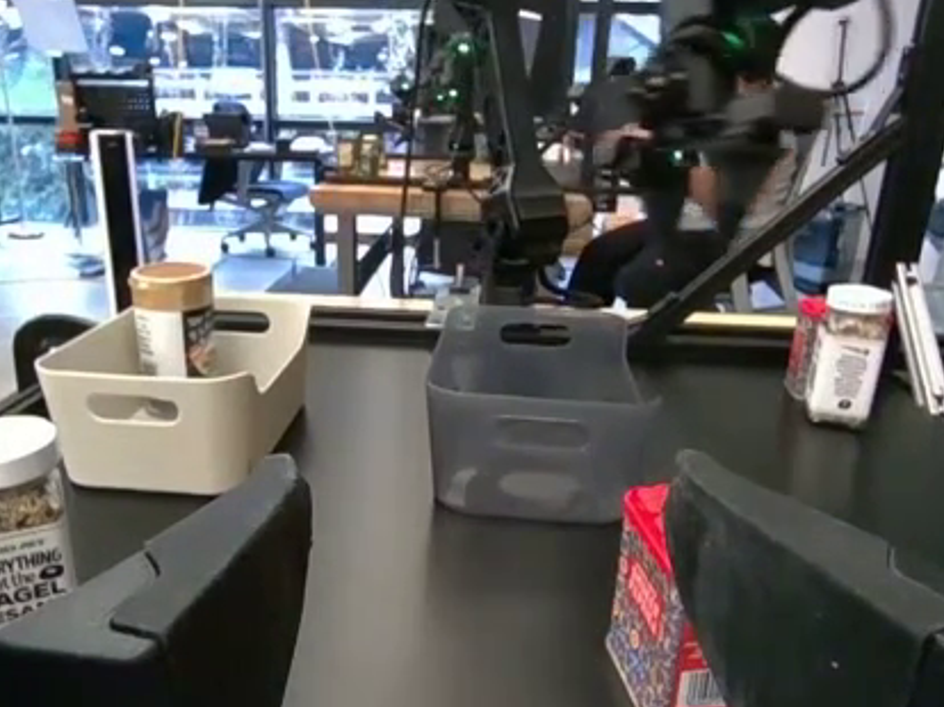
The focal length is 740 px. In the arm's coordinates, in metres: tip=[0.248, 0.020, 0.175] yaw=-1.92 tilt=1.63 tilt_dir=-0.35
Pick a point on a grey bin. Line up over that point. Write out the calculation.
Grey bin: pixel (543, 425)
Where the gripper would land: below the image
Gap right in the image ≈ 0.071 m
Gap up in the image ≈ 0.338 m
Image right, in the arm's axes = (cos(yaw), sin(yaw)) = (cos(-1.92), sin(-1.92)) = (-0.342, -0.940)
Image up, in the arm's axes = (-sin(yaw), cos(yaw)) = (0.940, -0.342)
Move = gap right × image right + gap up × image up = 0.071 × (-0.342, -0.940) + 0.338 × (0.940, -0.342) = (0.293, -0.182) m
Target = tip + move = (0.248, 0.020) + (0.293, -0.182) = (0.541, -0.162) m
Distance to move = √(0.293² + (-0.182)²) = 0.345 m
Already lined up (within 0.02 m)? 0.345 ≥ 0.02, so no
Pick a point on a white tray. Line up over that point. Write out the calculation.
White tray: pixel (133, 448)
Where the gripper would land: below the image
Gap right in the image ≈ -0.201 m
Gap up in the image ≈ 0.362 m
Image right, in the arm's axes = (cos(yaw), sin(yaw)) = (cos(-1.92), sin(-1.92)) = (-0.342, -0.940)
Image up, in the arm's axes = (-sin(yaw), cos(yaw)) = (0.940, -0.342)
Move = gap right × image right + gap up × image up = -0.201 × (-0.342, -0.940) + 0.362 × (0.940, -0.342) = (0.409, 0.065) m
Target = tip + move = (0.248, 0.020) + (0.409, 0.065) = (0.657, 0.085) m
Distance to move = √(0.409² + 0.065²) = 0.414 m
Already lined up (within 0.02 m)? 0.414 ≥ 0.02, so no
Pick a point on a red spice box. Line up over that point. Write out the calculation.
Red spice box: pixel (655, 653)
Where the gripper would land: below the image
Gap right in the image ≈ 0.096 m
Gap up in the image ≈ 0.172 m
Image right, in the arm's axes = (cos(yaw), sin(yaw)) = (cos(-1.92), sin(-1.92)) = (-0.342, -0.940)
Image up, in the arm's axes = (-sin(yaw), cos(yaw)) = (0.940, -0.342)
Move = gap right × image right + gap up × image up = 0.096 × (-0.342, -0.940) + 0.172 × (0.940, -0.342) = (0.129, -0.149) m
Target = tip + move = (0.248, 0.020) + (0.129, -0.149) = (0.377, -0.129) m
Distance to move = √(0.129² + (-0.149)²) = 0.197 m
Already lined up (within 0.02 m)? 0.197 ≥ 0.02, so no
